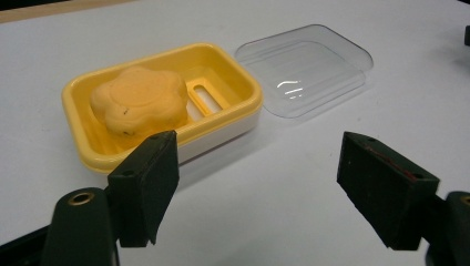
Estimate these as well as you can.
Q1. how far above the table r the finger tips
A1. 6.3 centimetres

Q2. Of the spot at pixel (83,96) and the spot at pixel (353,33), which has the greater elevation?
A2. the spot at pixel (83,96)

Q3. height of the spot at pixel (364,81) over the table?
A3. 0.0 centimetres

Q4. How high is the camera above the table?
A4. 15.4 centimetres

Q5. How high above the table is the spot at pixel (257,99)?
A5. 3.5 centimetres

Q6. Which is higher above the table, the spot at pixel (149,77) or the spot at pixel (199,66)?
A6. the spot at pixel (149,77)

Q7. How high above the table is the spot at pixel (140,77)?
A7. 4.7 centimetres

